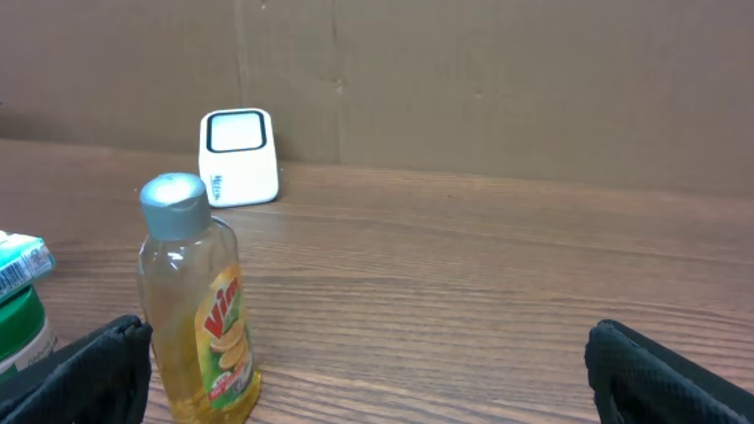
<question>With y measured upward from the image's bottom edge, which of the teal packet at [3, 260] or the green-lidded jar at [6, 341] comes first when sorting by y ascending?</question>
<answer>the green-lidded jar</answer>
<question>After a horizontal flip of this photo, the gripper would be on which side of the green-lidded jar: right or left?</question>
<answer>left</answer>
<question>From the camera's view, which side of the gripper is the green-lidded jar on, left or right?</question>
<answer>left</answer>
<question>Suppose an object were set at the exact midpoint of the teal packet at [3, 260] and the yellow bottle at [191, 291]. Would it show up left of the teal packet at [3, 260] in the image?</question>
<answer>no</answer>
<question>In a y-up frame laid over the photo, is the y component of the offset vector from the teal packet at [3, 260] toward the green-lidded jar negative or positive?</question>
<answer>negative</answer>
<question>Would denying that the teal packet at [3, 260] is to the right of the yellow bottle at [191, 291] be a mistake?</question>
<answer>no</answer>
